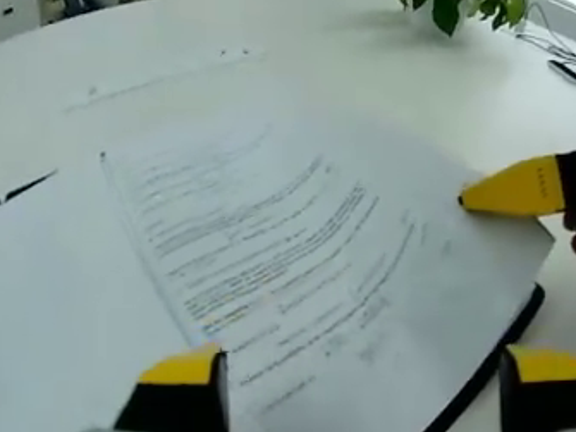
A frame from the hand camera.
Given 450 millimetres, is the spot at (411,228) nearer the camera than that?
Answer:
Yes
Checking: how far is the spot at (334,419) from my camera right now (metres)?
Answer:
Approximately 0.145 metres
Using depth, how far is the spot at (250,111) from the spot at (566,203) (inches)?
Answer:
Approximately 11.4 inches
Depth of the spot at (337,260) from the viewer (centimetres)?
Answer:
Approximately 21.3 centimetres
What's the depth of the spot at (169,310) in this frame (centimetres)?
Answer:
Approximately 18.6 centimetres
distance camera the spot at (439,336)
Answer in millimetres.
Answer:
Approximately 172 millimetres
